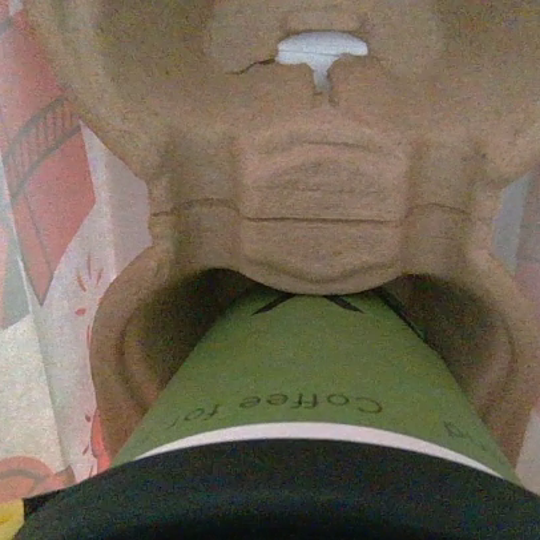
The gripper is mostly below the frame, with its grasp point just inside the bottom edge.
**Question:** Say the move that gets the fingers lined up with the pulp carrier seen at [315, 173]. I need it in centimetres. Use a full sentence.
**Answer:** The horizontal and vertical correction to target the pulp carrier seen at [315, 173] is 0.3cm to the right and 5.2cm up.

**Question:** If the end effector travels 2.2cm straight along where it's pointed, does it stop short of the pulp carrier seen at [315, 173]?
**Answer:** Yes

